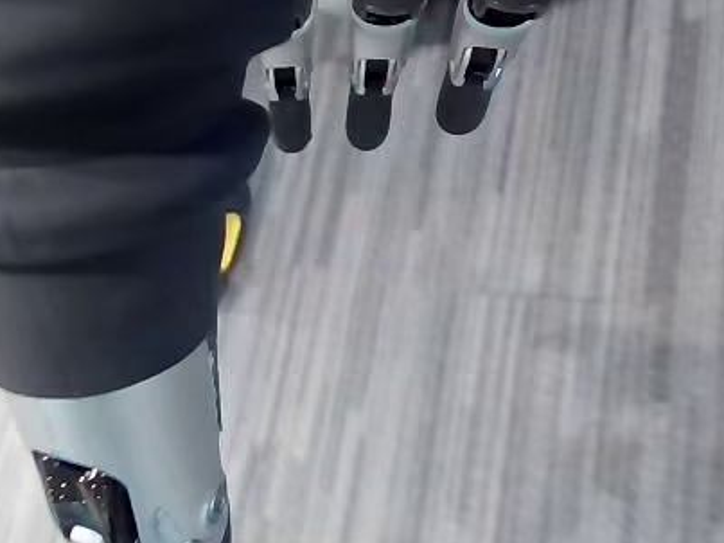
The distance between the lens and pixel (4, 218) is 1.6 inches.
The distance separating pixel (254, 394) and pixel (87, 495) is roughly 39.8 inches.
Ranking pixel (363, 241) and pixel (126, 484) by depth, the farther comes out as pixel (363, 241).
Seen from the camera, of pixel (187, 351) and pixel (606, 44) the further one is pixel (606, 44).
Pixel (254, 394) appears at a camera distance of 40.7 inches.
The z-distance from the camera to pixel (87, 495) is 2.4 inches.
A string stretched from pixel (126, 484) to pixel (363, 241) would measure 36.0 inches.
